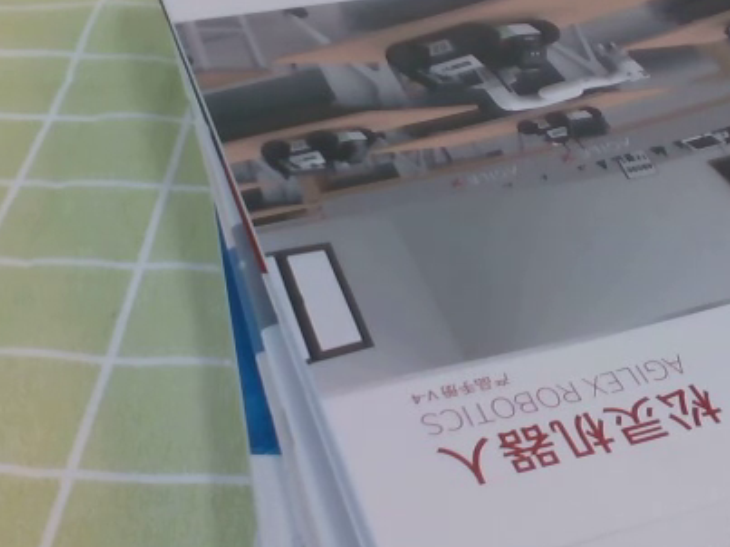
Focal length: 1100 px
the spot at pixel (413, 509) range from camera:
8.8 inches.
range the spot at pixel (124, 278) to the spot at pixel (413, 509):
5.9 inches.
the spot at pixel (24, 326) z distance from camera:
12.8 inches.
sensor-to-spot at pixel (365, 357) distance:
10.2 inches.
